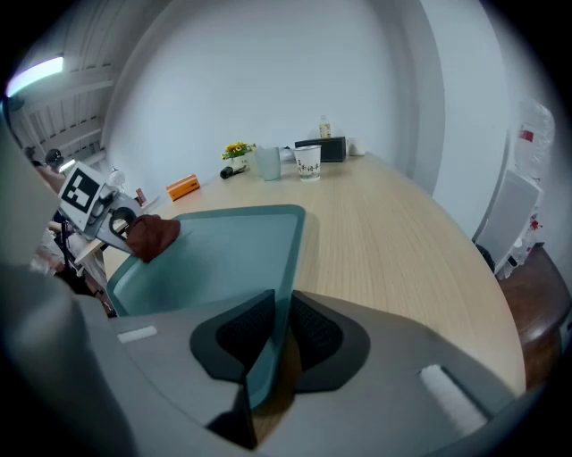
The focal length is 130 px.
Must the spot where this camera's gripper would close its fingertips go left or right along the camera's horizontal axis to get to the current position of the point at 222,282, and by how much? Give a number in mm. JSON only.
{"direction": "left", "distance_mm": 63}

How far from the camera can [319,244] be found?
15.9 centimetres

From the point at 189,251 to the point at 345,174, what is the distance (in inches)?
16.44

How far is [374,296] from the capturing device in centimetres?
9.5

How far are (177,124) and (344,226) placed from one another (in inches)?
63.24

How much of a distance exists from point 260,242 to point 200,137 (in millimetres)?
1274

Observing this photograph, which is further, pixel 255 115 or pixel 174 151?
pixel 174 151

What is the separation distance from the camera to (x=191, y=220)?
279 millimetres

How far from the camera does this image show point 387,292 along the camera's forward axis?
9.4cm

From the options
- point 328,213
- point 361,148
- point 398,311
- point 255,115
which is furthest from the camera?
point 255,115

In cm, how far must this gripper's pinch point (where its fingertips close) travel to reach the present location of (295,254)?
5.0

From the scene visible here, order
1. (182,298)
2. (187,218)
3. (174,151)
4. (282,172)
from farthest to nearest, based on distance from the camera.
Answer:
(174,151) > (282,172) > (187,218) > (182,298)

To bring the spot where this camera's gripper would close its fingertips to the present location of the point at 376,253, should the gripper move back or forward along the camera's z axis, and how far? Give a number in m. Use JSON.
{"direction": "forward", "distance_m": 0.023}

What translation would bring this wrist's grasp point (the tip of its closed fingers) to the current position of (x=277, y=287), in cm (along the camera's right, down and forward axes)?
(-0.2, 0.9, 1.9)

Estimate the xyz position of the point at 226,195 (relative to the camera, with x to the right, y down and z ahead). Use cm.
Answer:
(-18.4, -9.1, 38.8)

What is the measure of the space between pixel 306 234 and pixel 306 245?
22 mm

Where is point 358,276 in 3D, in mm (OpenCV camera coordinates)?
(68, 48, 114)

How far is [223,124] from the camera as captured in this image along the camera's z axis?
812 millimetres

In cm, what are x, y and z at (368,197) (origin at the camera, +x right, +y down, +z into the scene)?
(15.6, -5.3, 23.0)

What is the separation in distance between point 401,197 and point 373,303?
0.226 metres

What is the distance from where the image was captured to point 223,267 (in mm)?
152

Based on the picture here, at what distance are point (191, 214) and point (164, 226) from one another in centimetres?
8.4

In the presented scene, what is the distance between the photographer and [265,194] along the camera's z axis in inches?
13.05

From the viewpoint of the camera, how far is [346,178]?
13.24 inches

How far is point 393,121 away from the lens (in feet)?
1.744

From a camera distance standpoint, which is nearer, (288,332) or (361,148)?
(288,332)
